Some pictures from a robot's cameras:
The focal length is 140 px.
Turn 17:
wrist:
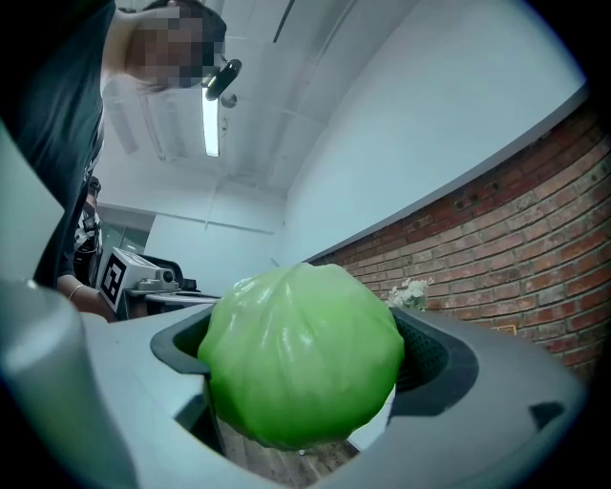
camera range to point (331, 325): 7 cm.
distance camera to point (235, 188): 272 cm.
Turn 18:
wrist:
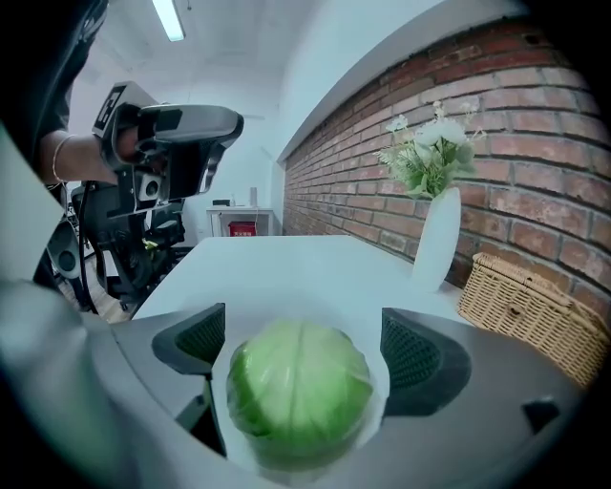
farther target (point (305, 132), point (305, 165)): Point (305, 165).
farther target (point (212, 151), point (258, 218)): Point (258, 218).
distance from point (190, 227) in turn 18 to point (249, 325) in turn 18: 241 cm.
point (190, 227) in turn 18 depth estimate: 187 cm.
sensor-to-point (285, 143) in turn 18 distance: 133 cm.
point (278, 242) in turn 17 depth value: 274 cm.
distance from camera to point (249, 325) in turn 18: 15 cm.
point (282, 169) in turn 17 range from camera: 251 cm.
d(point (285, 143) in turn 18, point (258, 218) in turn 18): 100 cm.
